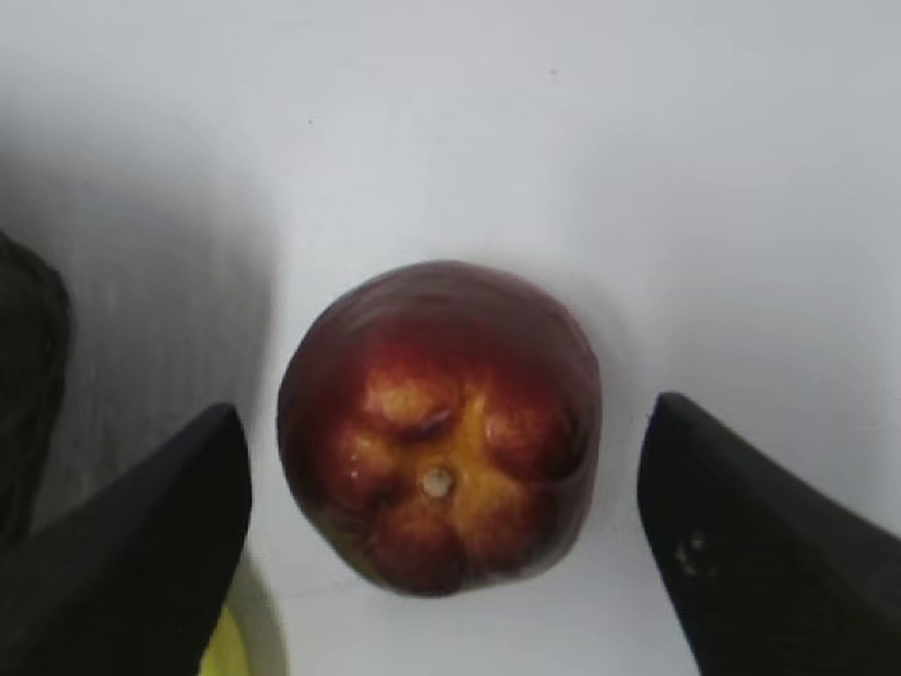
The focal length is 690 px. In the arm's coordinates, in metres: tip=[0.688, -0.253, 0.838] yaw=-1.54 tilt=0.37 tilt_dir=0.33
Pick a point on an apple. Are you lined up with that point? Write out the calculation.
Apple: pixel (439, 424)
Spot straight below the gripper: (446, 457)
Gap right in the image ≈ 0.000 m
Gap up in the image ≈ 0.009 m
Image right, in the arm's axes = (cos(yaw), sin(yaw)) = (cos(-1.54), sin(-1.54)) = (0.031, -1.000)
Image up, in the arm's axes = (-sin(yaw), cos(yaw)) = (1.000, 0.031)
Move = gap right · image right + gap up · image up = 0.000 · (0.031, -1.000) + 0.009 · (1.000, 0.031) = (0.009, 0.000) m
New position = tip + move = (0.688, -0.253) + (0.009, 0.000) = (0.697, -0.253) m
Distance to move = √(0.009² + 0.000²) = 0.009 m
Lined up (within 0.02 m)? 0.009 < 0.02, so yes
